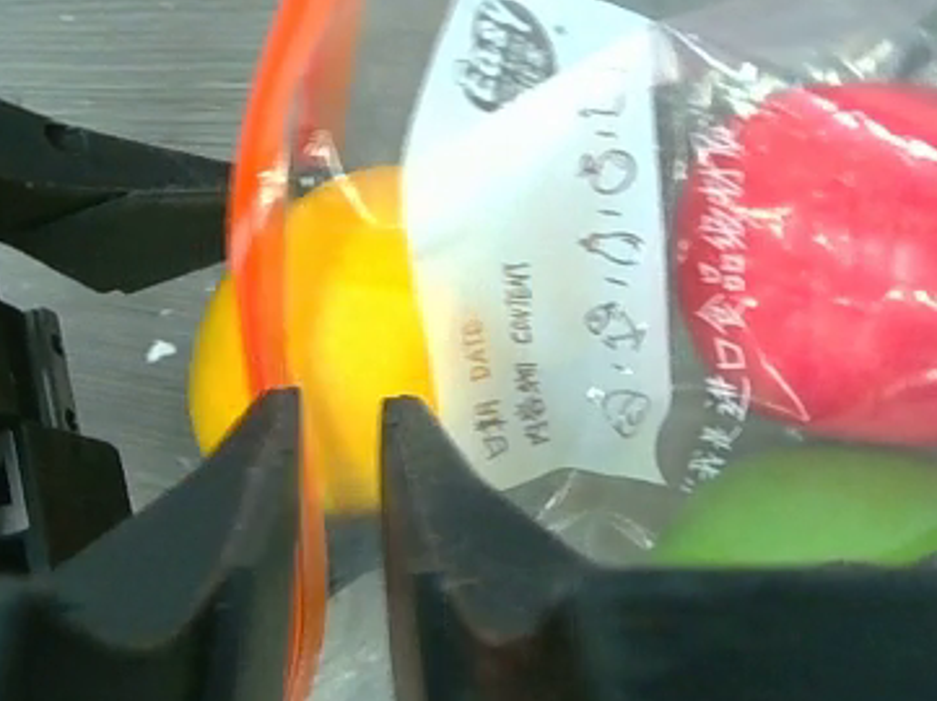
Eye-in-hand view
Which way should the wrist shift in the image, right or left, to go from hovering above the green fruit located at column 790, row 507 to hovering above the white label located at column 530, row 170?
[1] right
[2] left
2
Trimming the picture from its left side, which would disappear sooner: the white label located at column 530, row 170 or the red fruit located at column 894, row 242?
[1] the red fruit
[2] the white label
2
